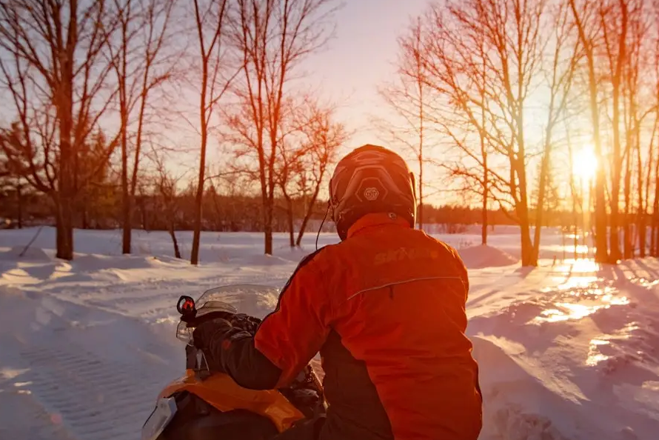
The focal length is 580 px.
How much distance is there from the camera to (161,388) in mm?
5435

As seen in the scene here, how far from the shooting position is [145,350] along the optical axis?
20.9 ft

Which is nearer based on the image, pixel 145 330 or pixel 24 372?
pixel 24 372

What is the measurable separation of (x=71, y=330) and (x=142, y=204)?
44167 mm

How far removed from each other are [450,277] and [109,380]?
4.64 m

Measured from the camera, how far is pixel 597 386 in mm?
4306

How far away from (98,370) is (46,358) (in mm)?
895

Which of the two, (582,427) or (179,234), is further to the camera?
(179,234)

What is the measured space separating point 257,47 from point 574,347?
50.3ft

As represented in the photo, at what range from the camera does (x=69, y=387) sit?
5402 mm

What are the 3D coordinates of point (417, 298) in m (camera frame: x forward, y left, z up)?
(1.78, -0.28, -0.25)

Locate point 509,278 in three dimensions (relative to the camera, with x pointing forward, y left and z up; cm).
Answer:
(1211, -388, -127)

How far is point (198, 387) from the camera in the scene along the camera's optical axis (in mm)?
2376

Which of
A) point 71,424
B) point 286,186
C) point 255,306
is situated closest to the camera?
point 255,306

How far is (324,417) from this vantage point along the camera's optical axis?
187cm

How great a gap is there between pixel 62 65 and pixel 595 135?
587 inches

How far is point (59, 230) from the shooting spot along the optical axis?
16337 mm

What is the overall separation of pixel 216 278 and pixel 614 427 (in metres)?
10.3

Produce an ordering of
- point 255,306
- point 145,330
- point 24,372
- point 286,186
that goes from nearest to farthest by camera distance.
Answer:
point 255,306 < point 24,372 < point 145,330 < point 286,186

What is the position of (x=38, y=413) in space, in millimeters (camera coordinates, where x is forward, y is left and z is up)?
(4758, 2362, -1582)

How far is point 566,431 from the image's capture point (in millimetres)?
3633

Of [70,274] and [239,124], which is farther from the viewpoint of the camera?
[239,124]

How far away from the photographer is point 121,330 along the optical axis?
23.6ft
